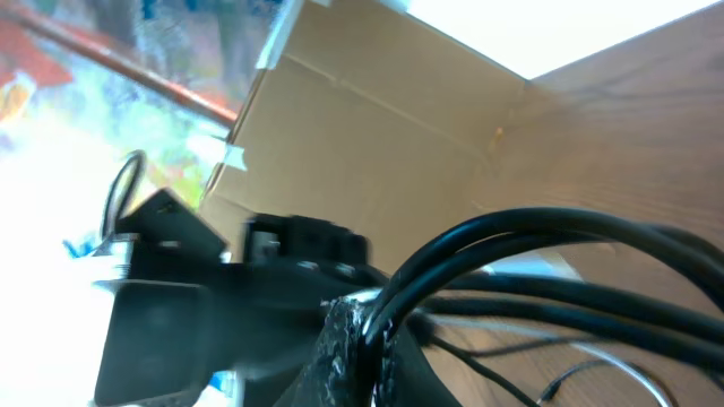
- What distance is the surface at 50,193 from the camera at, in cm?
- 88.9 cm
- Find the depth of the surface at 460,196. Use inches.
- 37.3 in
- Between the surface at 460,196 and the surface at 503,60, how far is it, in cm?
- 34.9 cm
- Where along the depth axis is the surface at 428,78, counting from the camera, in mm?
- 910 mm
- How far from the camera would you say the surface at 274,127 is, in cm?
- 90.4 cm
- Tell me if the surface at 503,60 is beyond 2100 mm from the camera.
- no
